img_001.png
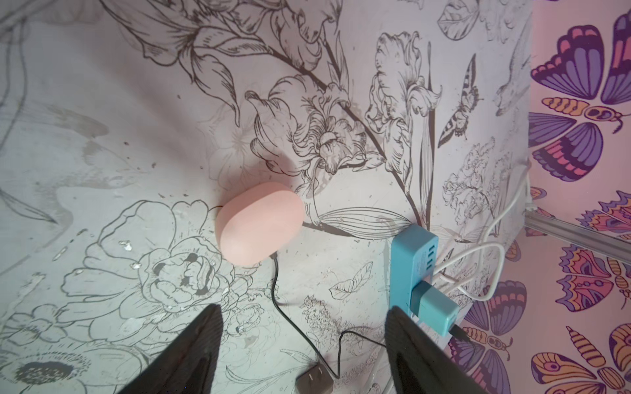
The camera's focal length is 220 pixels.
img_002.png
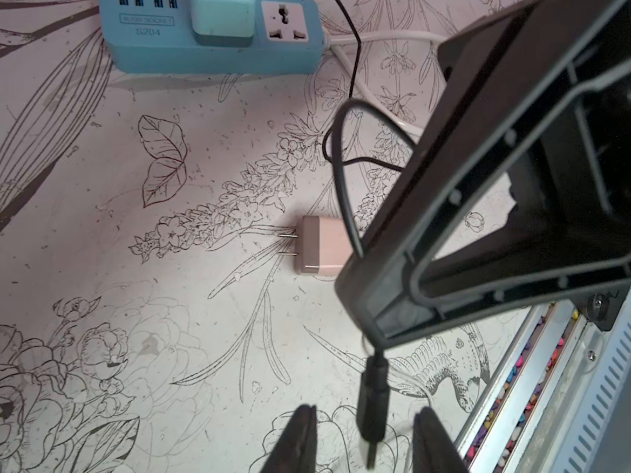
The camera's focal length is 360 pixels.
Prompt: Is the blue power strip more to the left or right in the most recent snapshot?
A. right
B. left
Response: B

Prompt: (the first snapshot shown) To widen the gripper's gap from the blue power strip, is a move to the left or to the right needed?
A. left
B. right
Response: A

